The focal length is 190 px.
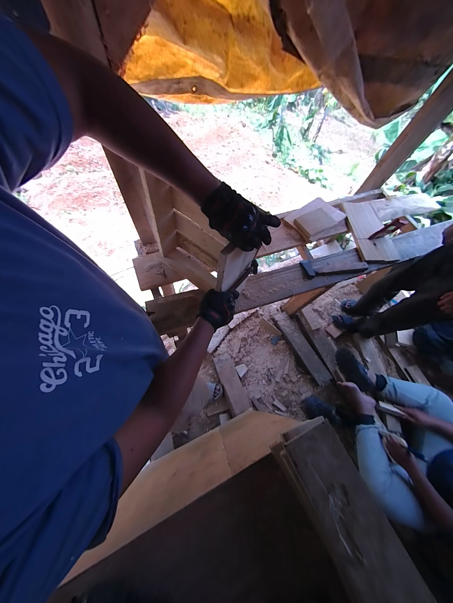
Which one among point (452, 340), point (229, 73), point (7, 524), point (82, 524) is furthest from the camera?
point (452, 340)

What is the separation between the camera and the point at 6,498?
0.486ft

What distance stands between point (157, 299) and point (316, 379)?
3.892 ft

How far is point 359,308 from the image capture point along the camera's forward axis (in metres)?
1.528

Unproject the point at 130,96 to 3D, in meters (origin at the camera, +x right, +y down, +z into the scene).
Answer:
(-0.139, -0.297, 0.277)

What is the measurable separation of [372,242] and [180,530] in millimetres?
1331

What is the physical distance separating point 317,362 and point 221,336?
71.9cm

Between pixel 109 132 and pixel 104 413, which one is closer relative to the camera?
pixel 104 413

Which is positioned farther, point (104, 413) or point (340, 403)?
point (340, 403)

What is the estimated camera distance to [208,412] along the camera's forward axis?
1.209m

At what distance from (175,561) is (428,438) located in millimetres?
1516

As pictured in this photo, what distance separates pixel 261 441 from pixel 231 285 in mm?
422

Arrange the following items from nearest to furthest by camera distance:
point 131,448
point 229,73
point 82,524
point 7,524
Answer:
point 7,524, point 82,524, point 131,448, point 229,73

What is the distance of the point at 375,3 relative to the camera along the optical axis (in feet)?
2.431

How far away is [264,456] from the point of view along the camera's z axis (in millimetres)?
386

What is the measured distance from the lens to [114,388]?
28.2cm

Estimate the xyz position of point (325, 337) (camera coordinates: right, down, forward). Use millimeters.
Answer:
(736, 271, 1423)

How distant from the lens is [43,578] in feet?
0.535

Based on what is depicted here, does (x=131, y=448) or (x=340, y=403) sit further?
(x=340, y=403)

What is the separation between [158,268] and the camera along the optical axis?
0.869m

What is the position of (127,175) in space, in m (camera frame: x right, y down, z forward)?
(-0.322, -0.411, 0.626)

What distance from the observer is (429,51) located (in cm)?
77.5

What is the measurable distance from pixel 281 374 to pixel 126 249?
2.150 m
